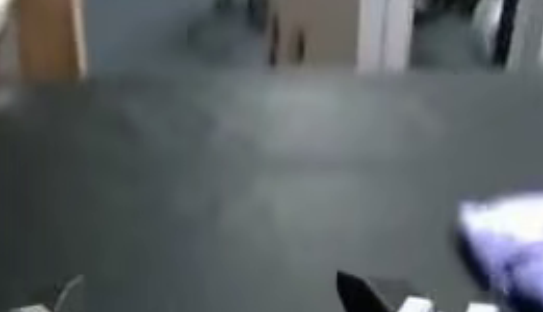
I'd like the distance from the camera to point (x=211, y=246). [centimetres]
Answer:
44.2 centimetres
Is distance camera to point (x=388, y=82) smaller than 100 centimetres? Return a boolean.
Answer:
true
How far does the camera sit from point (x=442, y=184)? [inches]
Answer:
20.7 inches
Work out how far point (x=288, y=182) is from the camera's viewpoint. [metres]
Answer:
0.518 metres
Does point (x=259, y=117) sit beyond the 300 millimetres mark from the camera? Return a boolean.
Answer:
true
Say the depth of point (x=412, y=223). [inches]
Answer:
18.8 inches
